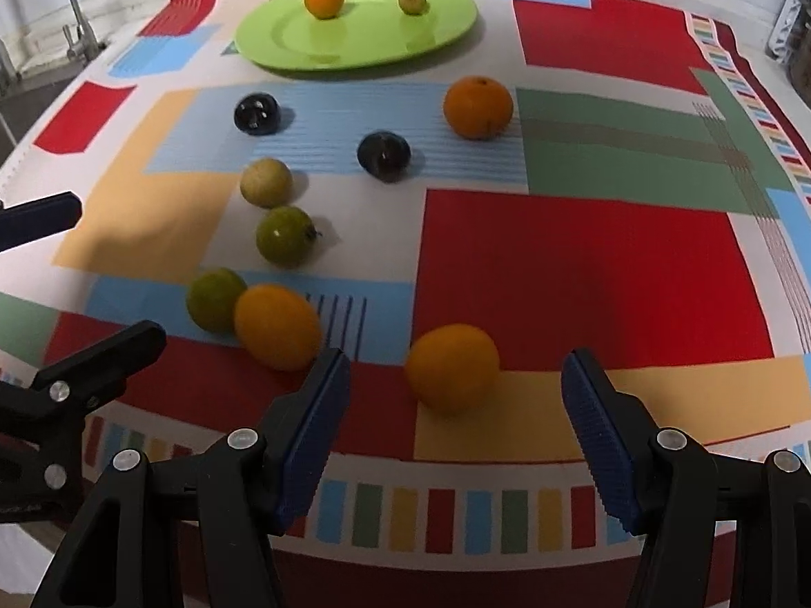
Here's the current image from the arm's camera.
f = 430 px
Sliding a ruler held flat across the picture from its bottom edge upward, which of the dark fruit at (382, 153) or the small orange fruit at (451, 368) does the ruler reach first? Answer in JSON.
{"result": "the small orange fruit"}
If this photo were flipped upside down, would the dark fruit at (382, 153) appear below the small orange fruit at (451, 368)? Answer in JSON.
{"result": "yes"}
Suppose you skip the dark fruit at (382, 153) except when it is nearer the camera than the small orange fruit at (451, 368). Do you skip the dark fruit at (382, 153)? Answer in JSON.
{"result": "yes"}
